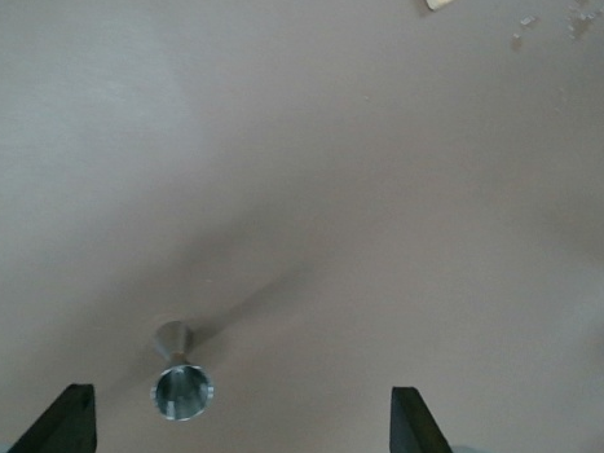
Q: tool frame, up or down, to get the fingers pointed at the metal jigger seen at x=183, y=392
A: down
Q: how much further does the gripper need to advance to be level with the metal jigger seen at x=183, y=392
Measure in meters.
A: 0.257
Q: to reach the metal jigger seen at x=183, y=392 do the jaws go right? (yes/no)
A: no
